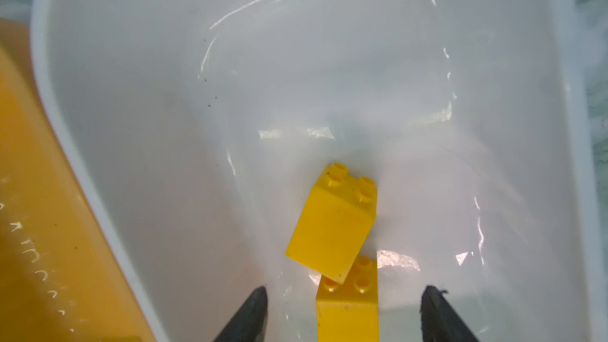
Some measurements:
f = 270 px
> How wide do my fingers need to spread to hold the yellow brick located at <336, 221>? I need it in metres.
roughly 0.031 m
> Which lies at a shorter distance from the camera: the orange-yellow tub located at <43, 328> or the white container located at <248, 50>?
The white container sits closer.
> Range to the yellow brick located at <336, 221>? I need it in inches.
Depth: 4.8 in.
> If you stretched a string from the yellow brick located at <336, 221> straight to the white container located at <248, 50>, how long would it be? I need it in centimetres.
~9.4 cm
